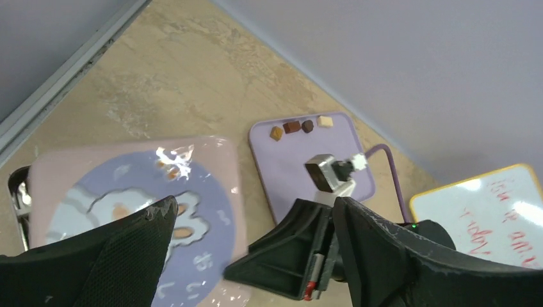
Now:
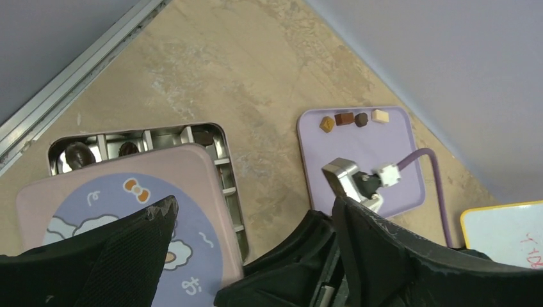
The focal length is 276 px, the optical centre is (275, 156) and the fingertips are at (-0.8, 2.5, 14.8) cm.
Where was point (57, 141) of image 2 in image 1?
[16, 172]
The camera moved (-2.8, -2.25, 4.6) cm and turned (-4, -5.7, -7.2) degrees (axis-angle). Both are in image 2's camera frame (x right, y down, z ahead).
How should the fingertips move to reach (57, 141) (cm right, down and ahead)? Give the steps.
In image 1: (16, 172)
Lens distortion: small
Corrected for the turn = (16, 172) rotated by (4, 5.7, 7.2) degrees = (64, 124)
Disparity in y = 124 - 141 = -17 px
Pixels from centre = 124 - 156 = -32 px
Depth = (focal length · move down - pixels from centre · move ahead) / disparity = (276 · (-2.25) - (-32) · 4.6) / (-17) = (-621 - (-147.2)) / (-17) = -473.8 / (-17) = 27.9 cm
Right of the camera ≈ -22.4 cm
Down from the camera ≈ -1.5 cm
Offset = (right, down, depth) - fingertips = (-22.4, -1.5, 27.9) - (-0.8, 2.5, 14.8) = (-21.6, -4.0, 13.1) cm
Would the fingertips close on that exact spot? no
